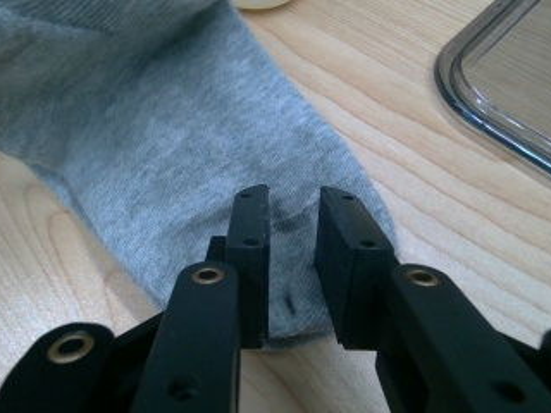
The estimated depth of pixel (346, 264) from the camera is 0.074m.
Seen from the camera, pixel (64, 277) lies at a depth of 0.108m.
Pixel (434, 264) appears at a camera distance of 0.114m.
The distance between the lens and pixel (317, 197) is 0.108m.
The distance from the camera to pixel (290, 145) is 0.115m.
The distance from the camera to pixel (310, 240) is 0.103m.
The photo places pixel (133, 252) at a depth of 0.099m.
